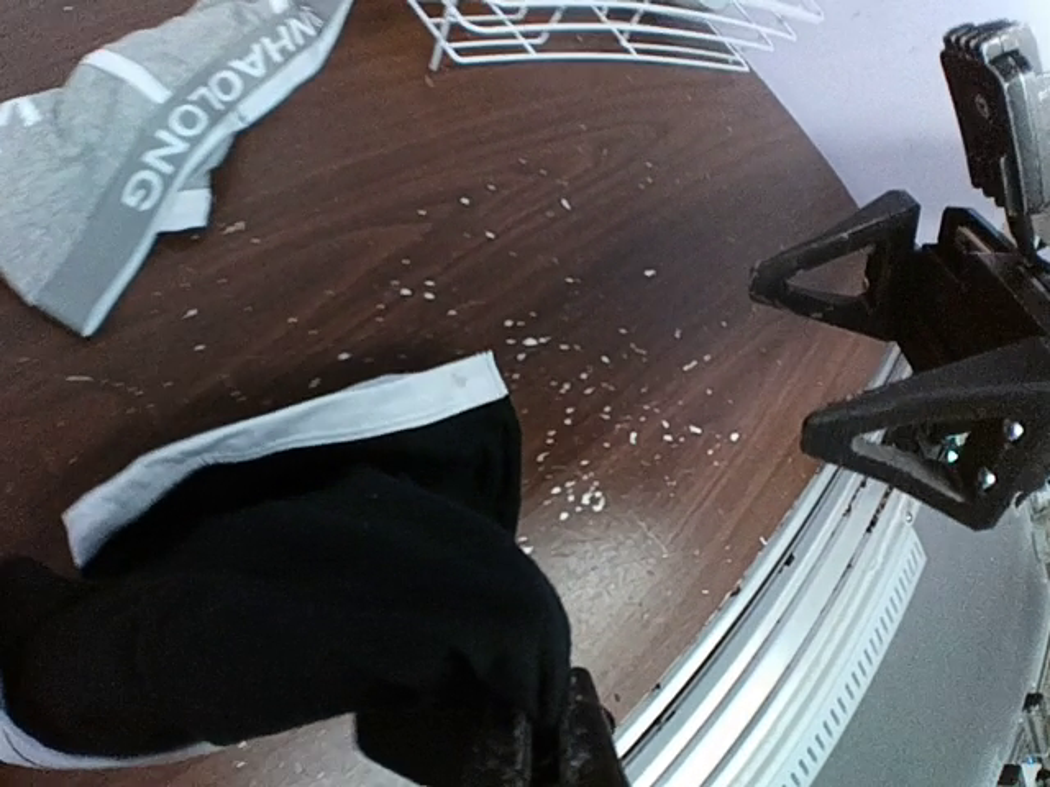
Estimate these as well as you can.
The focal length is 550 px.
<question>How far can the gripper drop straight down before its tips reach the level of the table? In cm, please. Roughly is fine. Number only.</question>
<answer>15</answer>
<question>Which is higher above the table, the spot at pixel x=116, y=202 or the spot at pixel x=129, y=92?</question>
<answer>spot at pixel x=129, y=92</answer>
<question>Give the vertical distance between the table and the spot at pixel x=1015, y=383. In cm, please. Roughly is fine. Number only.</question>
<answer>20</answer>
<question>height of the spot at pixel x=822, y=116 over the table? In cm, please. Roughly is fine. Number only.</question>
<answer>2</answer>
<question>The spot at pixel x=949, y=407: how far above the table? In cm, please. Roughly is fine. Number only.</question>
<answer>18</answer>
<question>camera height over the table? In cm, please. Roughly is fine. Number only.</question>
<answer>24</answer>
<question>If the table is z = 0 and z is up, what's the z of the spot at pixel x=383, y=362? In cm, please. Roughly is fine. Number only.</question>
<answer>0</answer>
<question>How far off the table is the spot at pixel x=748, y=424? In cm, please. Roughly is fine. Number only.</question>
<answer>0</answer>
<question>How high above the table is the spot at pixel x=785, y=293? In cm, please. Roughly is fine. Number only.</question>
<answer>12</answer>
